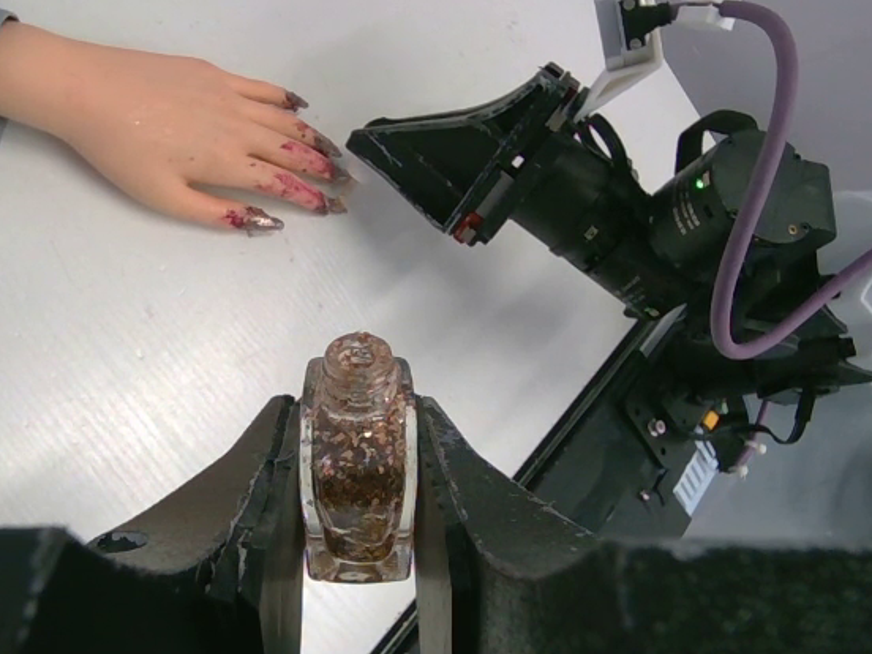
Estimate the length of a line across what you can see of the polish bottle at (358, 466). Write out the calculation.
Physical size ≈ 4.7 cm
Edge pixels: (358, 334), (358, 582)
Apparent size = 582 - 334 = 248 px
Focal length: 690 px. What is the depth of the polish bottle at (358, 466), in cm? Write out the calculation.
Distance = focal length · physical size / apparent size = 690 · 4.7 / 248 = 13.1 cm
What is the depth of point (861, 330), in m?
0.415
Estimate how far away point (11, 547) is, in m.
0.033
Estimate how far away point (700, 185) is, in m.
0.321
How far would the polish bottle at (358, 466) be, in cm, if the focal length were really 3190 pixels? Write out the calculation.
Distance = focal length · physical size / apparent size = 3190 · 4.7 / 248 = 60.5 cm
